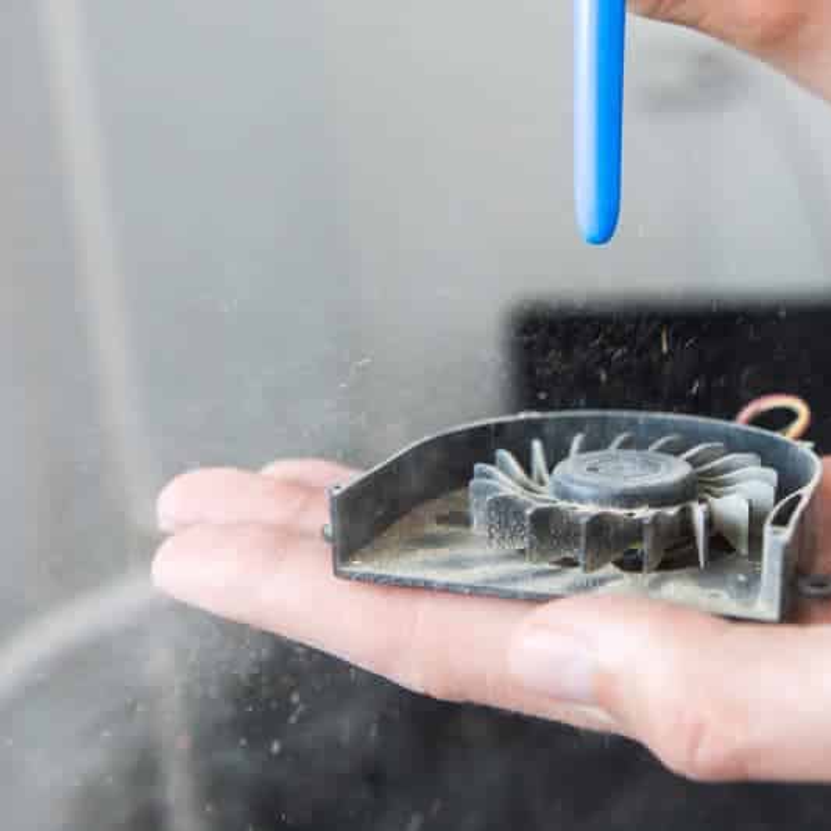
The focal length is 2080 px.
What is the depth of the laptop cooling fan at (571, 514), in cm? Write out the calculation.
Opposite edges: (331, 489), (799, 530)
True size ~ 6.7 cm
Size in pixels = sqrt((799 - 331)**2 + (530 - 489)**2) = 470 px
Depth = focal length * true size / size in pixels = 2080 * 6.7 / 470 = 29.7 cm
